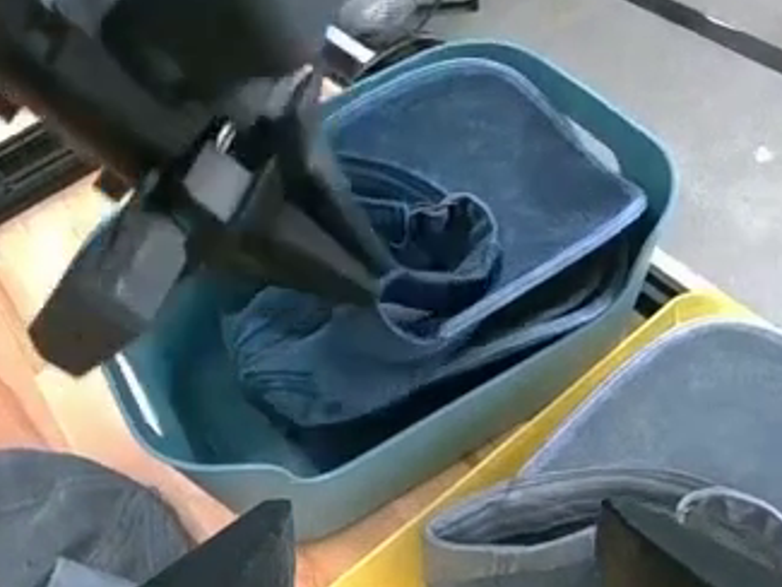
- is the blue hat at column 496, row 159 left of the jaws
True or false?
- False.
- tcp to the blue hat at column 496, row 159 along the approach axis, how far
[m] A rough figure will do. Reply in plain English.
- The gripper's remaining advance to be level with the blue hat at column 496, row 159 is 0.34 m.
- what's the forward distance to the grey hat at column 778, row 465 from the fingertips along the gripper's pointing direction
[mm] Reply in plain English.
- Ignoring sideways offset, the grey hat at column 778, row 465 is ahead of the fingertips along the approach axis by 200 mm.
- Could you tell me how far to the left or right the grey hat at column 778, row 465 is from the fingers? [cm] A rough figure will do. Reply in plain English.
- The lateral move that lines the hand up with the grey hat at column 778, row 465 is 16 cm to the right.
